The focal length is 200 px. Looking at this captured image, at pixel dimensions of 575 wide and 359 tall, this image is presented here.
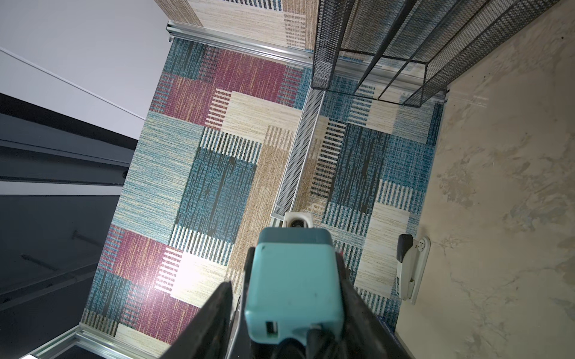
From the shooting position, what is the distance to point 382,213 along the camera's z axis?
634 millimetres

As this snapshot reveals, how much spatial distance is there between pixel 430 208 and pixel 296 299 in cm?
57.6

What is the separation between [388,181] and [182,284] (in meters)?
0.736

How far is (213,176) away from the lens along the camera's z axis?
68.4 centimetres

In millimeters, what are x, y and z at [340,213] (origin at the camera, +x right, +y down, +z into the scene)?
(180, 107, 647)

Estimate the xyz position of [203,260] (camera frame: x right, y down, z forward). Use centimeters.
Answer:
(-26.5, 25.2, 66.2)

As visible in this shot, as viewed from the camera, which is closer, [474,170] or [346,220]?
[474,170]

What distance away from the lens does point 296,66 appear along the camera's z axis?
2.290 feet

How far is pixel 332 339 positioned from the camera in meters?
0.077

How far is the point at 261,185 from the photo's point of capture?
0.671 m

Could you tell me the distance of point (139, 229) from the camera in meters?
0.687

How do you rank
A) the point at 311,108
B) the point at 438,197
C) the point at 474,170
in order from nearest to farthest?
the point at 474,170 < the point at 438,197 < the point at 311,108

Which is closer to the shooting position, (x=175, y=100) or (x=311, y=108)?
(x=311, y=108)

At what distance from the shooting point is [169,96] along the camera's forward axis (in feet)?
2.354

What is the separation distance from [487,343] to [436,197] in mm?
284

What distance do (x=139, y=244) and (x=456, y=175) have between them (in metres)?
0.933

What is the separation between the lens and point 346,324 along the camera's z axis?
82mm

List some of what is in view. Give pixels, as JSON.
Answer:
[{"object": "black cord", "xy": [311, 338]}]
